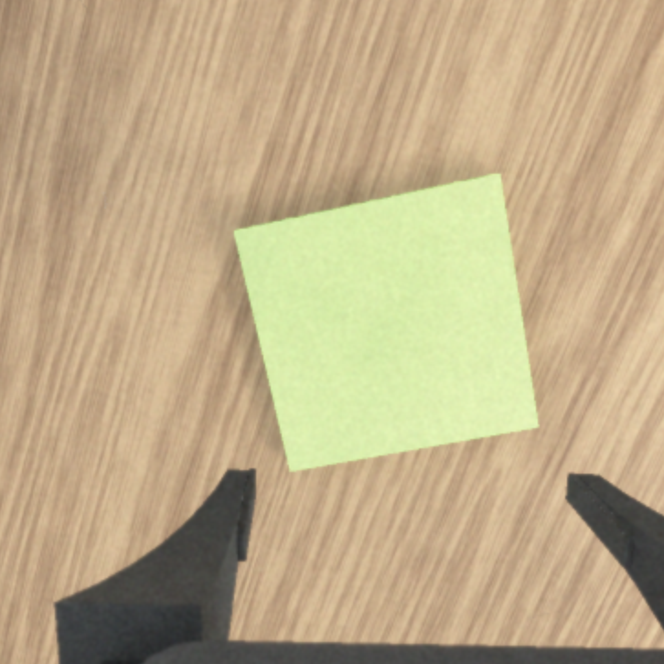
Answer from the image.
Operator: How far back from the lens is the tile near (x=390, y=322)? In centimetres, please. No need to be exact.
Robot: It's about 18cm away.
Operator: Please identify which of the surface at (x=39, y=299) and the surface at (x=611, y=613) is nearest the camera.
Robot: The surface at (x=39, y=299), by the look of it.
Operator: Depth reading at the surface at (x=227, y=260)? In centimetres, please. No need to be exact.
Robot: It's roughly 18cm from the lens.
